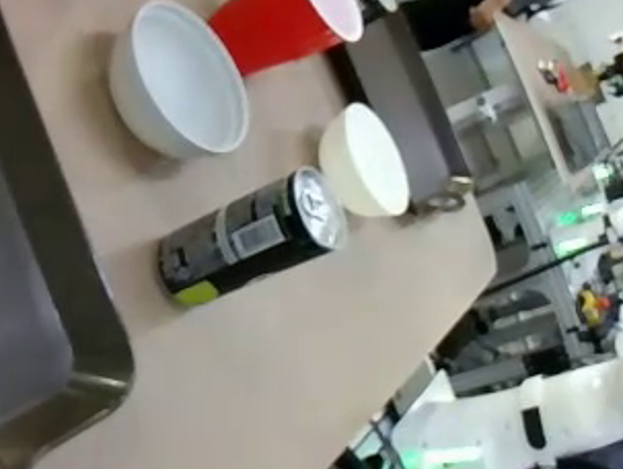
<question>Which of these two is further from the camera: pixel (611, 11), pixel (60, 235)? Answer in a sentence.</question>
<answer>Between pixel (611, 11) and pixel (60, 235), the greater distance from the camera belongs to pixel (611, 11).</answer>
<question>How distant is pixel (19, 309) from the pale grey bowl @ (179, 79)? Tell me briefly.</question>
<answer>The pale grey bowl @ (179, 79) and pixel (19, 309) are 229 millimeters apart.</answer>
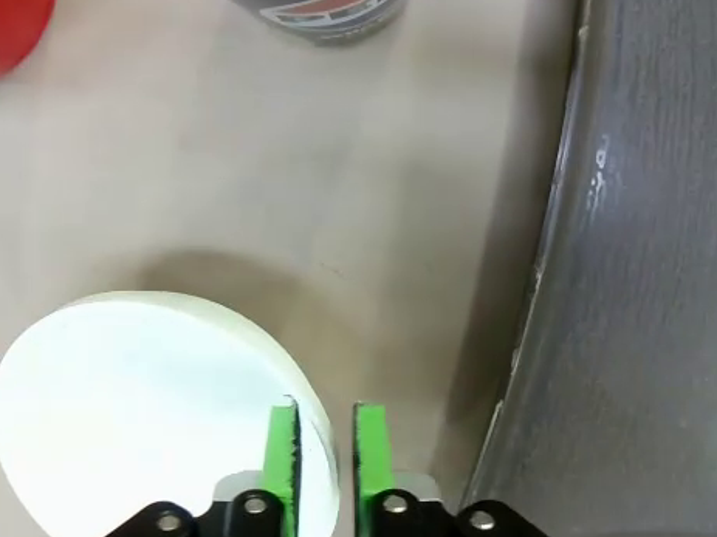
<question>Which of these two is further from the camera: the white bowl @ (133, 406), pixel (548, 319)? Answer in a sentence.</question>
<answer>Between the white bowl @ (133, 406) and pixel (548, 319), the greater distance from the camera belongs to pixel (548, 319).</answer>
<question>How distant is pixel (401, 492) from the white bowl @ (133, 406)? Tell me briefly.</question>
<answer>The white bowl @ (133, 406) and pixel (401, 492) are 86 millimeters apart.</answer>
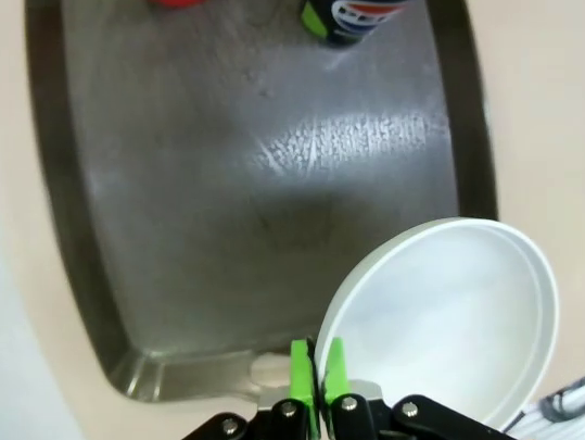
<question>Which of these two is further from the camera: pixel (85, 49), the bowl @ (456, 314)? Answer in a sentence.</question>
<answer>Between pixel (85, 49) and the bowl @ (456, 314), the greater distance from the camera belongs to pixel (85, 49).</answer>
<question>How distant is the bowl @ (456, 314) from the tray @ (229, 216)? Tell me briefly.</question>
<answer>The tray @ (229, 216) and the bowl @ (456, 314) are 148 millimeters apart.</answer>
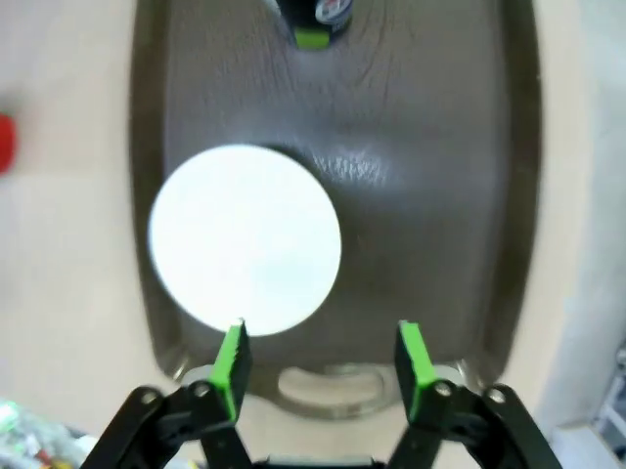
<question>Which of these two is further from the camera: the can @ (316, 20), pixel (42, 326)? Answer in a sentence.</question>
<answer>Between the can @ (316, 20) and pixel (42, 326), the greater distance from the camera belongs to pixel (42, 326).</answer>
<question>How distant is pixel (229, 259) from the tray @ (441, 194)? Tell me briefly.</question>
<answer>The tray @ (441, 194) and pixel (229, 259) are 149 millimeters apart.</answer>
